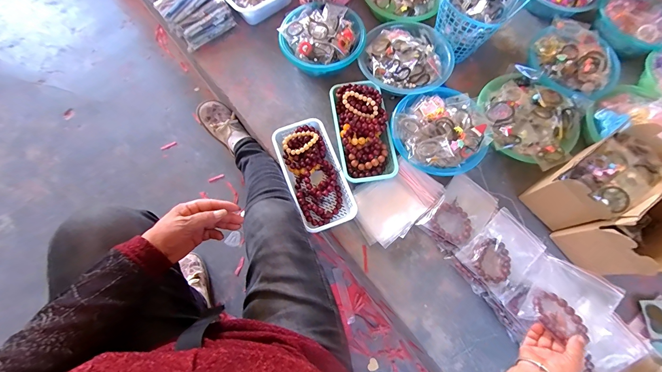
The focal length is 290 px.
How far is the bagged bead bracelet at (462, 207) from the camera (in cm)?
65.1
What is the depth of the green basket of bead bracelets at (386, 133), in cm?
71.1
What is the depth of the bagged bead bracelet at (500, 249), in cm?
61.7
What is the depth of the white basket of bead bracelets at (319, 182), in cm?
68.9
